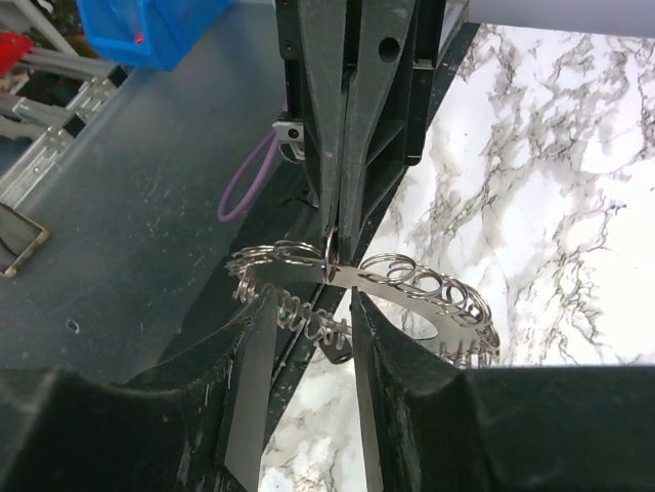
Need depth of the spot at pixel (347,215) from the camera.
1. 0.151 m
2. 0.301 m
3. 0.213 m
1. 0.151 m
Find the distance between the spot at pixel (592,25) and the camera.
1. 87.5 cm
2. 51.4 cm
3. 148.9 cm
2. 51.4 cm
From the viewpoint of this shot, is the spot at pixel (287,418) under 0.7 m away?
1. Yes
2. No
1. Yes
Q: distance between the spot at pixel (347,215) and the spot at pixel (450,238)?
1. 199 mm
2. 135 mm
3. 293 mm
3. 293 mm
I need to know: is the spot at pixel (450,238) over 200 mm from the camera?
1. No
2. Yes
2. Yes
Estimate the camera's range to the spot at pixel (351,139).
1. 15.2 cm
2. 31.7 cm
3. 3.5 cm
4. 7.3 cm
1. 15.2 cm
